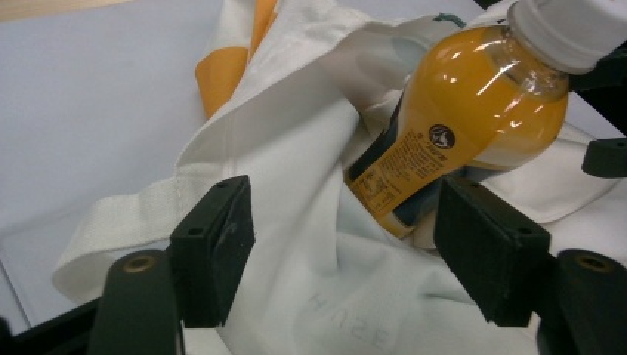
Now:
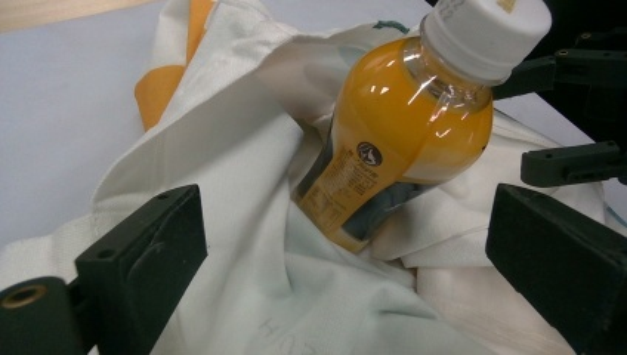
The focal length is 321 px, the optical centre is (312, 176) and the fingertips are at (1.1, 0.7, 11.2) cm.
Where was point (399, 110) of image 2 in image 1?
[478, 94]
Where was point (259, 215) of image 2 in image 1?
[315, 193]
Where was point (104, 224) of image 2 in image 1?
[185, 187]
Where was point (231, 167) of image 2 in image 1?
[293, 146]
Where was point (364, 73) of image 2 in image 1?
[441, 58]
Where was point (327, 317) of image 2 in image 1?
[377, 294]
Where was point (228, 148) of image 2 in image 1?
[291, 128]
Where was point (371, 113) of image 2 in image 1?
[449, 96]
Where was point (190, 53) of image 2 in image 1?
[257, 35]
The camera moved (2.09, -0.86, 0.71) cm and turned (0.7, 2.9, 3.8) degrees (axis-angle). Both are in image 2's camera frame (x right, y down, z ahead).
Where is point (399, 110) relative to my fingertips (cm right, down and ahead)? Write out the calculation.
Same point in image 1: (478, 94)
Lens distortion: small
Corrected for the turn = (478, 94) rotated by (-0.7, -2.9, -3.8) degrees = (452, 90)
Parallax in x = 452 - 399 = 53 px
Pixels from centre = 452 - 312 = 140 px
Depth = (focal length · move right - pixels from centre · move ahead) / parallax = (321 · 2.09 - 140 · 0.71) / 53 = (670.89 - 99.4) / 53 = 571.49 / 53 = 10.8 cm
Right of the camera = (x - centre x) · depth / focal length = (399 - 312) · 10.8 / 321 = 2.9 cm
Down from the camera = (y - centre y) · depth / focal length = (110 - 176) · 10.8 / 321 = -2.2 cm
Offset = (right, down, depth) - fingertips = (2.9, -2.2, 10.8) - (1.1, 0.7, 11.2) = (1.8, -2.9, -0.4) cm
Would closing now pinch that exact spot? no
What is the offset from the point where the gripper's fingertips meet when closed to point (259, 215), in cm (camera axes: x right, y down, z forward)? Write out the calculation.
Same point in image 1: (315, 193)
Lens distortion: small
Corrected for the turn = (315, 193) rotated by (-0.7, -2.9, -3.8) degrees = (300, 197)
Parallax in x = 300 - 259 = 41 px
Pixels from centre = 300 - 312 = -12 px
Depth = (focal length · move right - pixels from centre · move ahead) / parallax = (321 · 2.09 - (-12) · 0.71) / 41 = (670.89 - (-8.52)) / 41 = 679.41 / 41 = 16.6 cm
Right of the camera = (x - centre x) · depth / focal length = (259 - 312) · 16.6 / 321 = -2.7 cm
Down from the camera = (y - centre y) · depth / focal length = (215 - 176) · 16.6 / 321 = 2.0 cm
Offset = (right, down, depth) - fingertips = (-2.7, 2.0, 16.6) - (1.1, 0.7, 11.2) = (-3.8, 1.3, 5.4) cm
Would closing now pinch that exact spot? no
